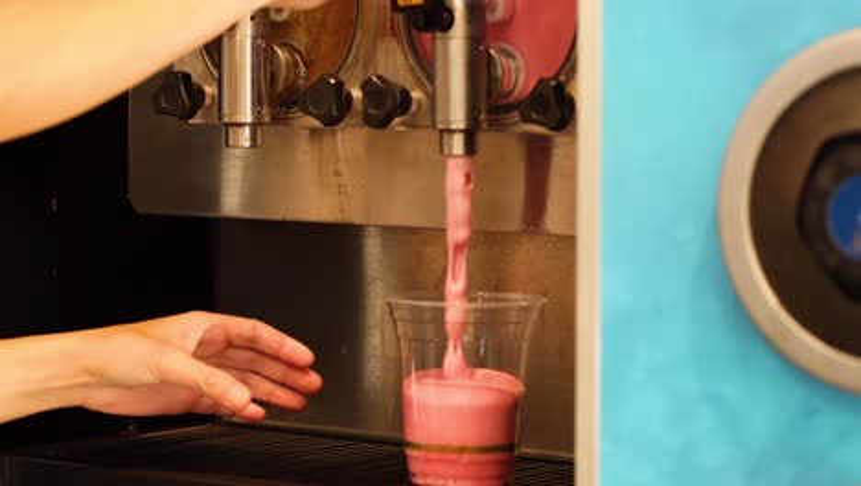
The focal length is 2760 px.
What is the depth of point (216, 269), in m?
1.945
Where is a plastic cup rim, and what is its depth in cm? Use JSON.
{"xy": [471, 302], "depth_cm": 163.9}
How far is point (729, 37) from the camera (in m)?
1.394
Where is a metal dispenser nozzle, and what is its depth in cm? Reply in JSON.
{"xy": [243, 83], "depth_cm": 174.5}
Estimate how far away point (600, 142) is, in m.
1.416
